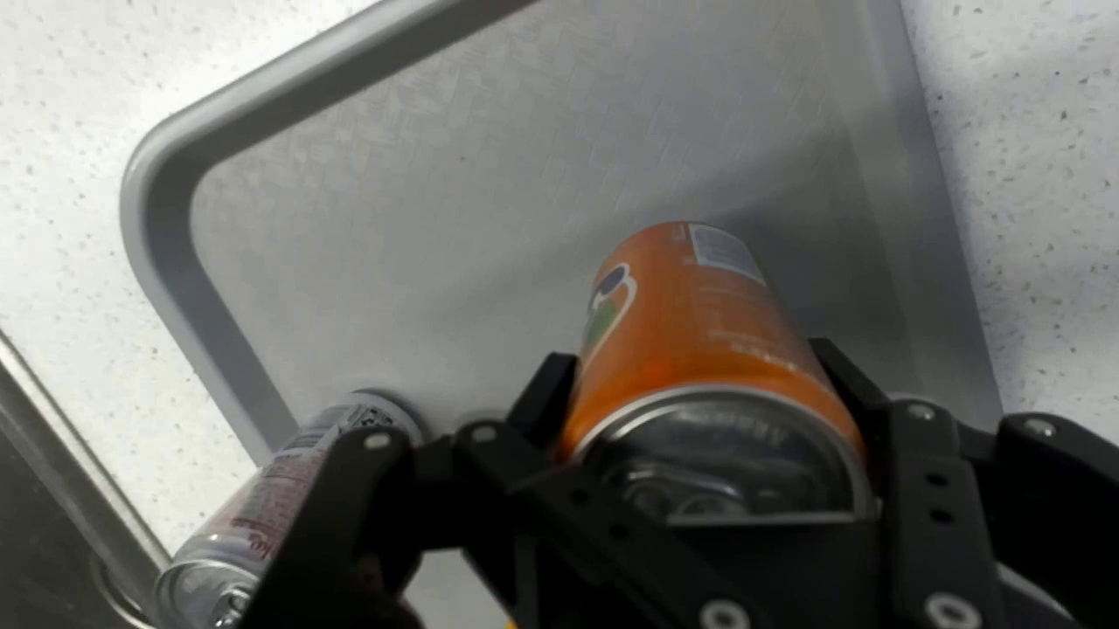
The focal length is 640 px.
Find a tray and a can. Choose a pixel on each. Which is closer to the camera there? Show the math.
Tray: pixel (382, 203), depth: about 26.0 cm
Can: pixel (709, 426), depth: about 11.6 cm
Depths: 11.6 < 26.0
Closer to the camera: can
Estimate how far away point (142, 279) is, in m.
0.272
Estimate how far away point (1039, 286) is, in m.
0.233
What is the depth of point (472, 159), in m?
0.248
